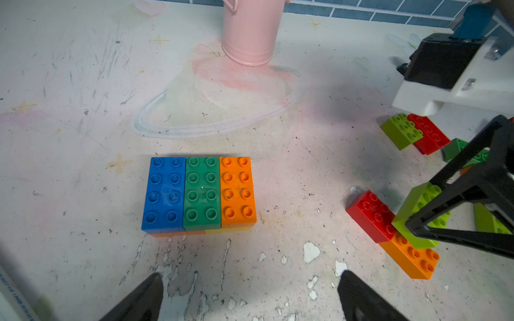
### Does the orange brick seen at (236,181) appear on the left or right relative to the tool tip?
left

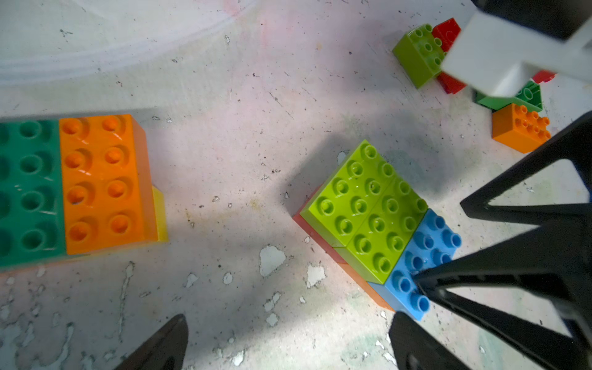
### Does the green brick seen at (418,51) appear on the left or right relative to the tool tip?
right

